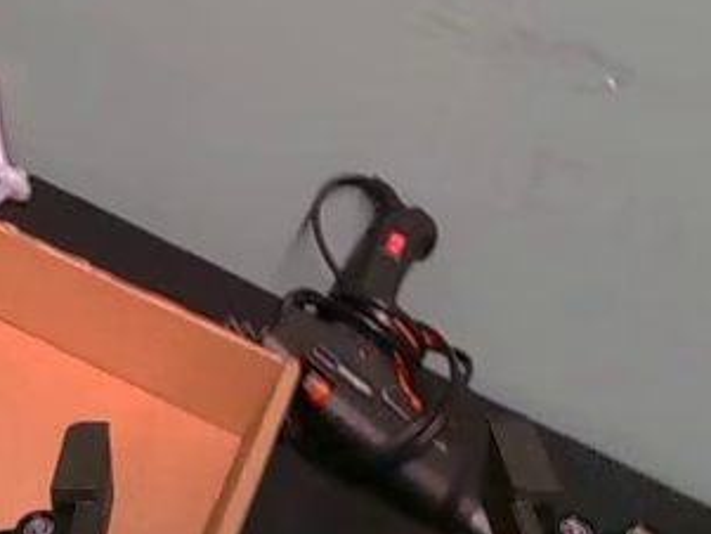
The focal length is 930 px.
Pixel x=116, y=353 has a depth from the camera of 13.6 inches.
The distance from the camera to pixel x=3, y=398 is 12.6 inches.
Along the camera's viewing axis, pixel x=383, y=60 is 15.5 inches out.
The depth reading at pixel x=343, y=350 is 14.0 inches.
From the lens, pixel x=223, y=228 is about 17.5 inches away.
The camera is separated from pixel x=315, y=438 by 13.9 inches.
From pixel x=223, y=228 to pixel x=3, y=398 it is 6.0 inches.
